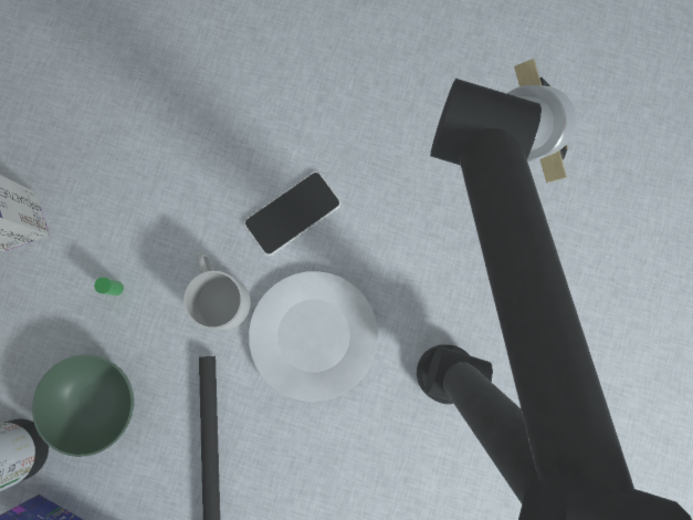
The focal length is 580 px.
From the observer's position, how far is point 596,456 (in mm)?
322

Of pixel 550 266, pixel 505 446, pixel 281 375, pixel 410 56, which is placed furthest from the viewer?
pixel 410 56

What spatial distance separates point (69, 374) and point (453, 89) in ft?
2.29

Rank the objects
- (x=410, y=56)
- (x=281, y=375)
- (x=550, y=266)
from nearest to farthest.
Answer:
1. (x=550, y=266)
2. (x=281, y=375)
3. (x=410, y=56)

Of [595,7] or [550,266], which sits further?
[595,7]

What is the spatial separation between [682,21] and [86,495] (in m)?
1.20

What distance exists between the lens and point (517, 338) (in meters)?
0.37

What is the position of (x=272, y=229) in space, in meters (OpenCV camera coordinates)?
(-0.114, -0.047, 0.898)

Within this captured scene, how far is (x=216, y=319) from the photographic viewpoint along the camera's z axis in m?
0.88

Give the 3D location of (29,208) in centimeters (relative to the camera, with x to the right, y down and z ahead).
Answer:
(-46.8, -7.6, 86.1)

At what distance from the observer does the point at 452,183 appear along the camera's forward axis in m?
0.92

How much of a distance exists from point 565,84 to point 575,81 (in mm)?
18

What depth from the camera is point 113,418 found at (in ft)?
2.82

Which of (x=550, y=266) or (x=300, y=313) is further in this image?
(x=300, y=313)

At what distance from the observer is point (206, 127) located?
92.6cm

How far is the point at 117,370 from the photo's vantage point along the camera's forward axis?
844 mm

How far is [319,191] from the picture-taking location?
90.7 cm

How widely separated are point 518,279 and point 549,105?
274 mm

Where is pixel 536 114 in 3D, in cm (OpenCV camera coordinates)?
(14.8, -11.3, 45.3)

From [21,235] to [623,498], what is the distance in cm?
84.3

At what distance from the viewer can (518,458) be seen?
16.31 inches

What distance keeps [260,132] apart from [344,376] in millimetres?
404

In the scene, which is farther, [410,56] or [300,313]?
[410,56]
